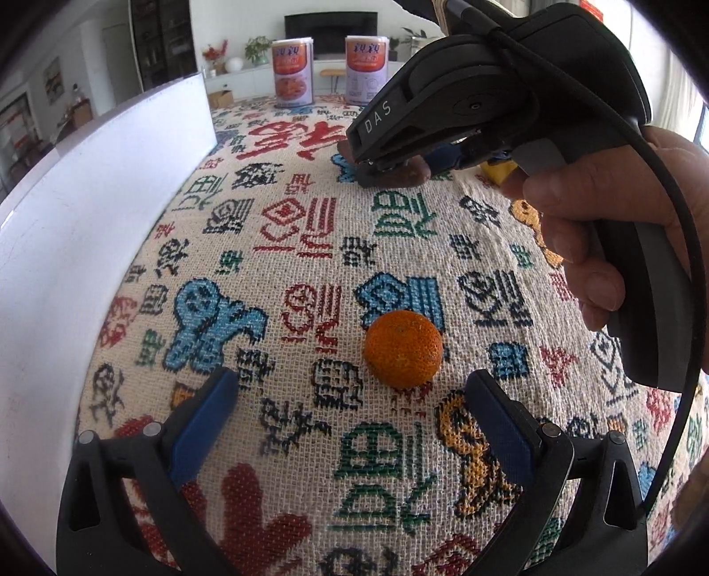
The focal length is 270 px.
Input: Does the small orange measure wider than 2 cm across?
Output: Yes
Input: If I'm looking through this camera, how far away is the small orange (cm)? Roughly is fine.
Output: About 10 cm.
